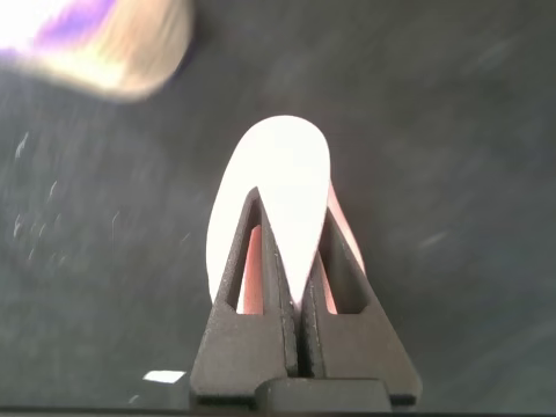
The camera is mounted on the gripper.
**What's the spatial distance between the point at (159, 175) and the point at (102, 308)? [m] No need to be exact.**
0.08 m

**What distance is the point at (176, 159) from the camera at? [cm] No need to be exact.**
19 cm

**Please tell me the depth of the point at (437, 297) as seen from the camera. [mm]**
213 mm

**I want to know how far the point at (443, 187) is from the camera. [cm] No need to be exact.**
20 cm

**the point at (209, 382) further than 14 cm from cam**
No

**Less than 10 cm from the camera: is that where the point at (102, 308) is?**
No

